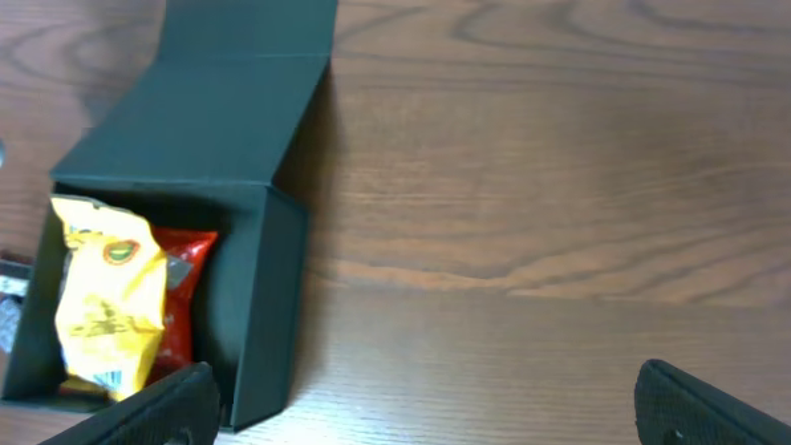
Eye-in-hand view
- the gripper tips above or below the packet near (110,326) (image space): below
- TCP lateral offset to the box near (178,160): 20 centimeters to the left
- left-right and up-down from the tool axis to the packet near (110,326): 24 centimeters to the left and 13 centimeters down
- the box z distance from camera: 35 centimeters
